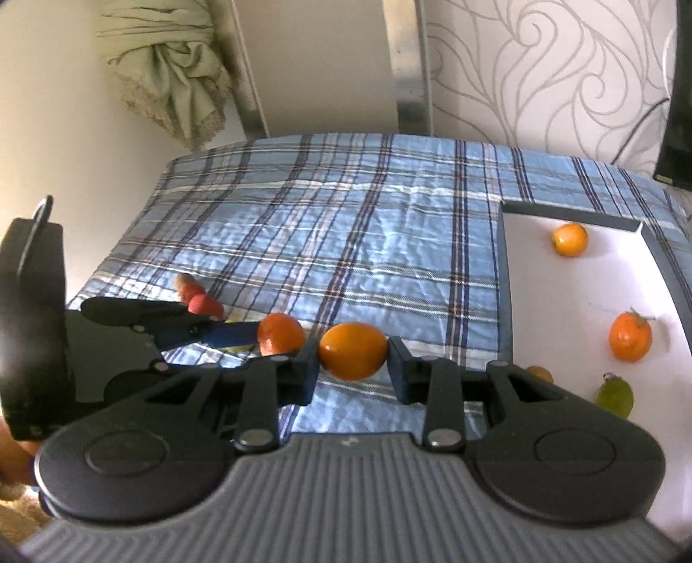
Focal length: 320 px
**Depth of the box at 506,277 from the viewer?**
Maybe 214 mm.

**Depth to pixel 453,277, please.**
About 271 mm from the camera.

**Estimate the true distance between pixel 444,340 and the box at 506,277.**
Roughly 65 mm in a straight line.

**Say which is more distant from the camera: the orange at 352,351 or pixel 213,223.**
Pixel 213,223, by depth.

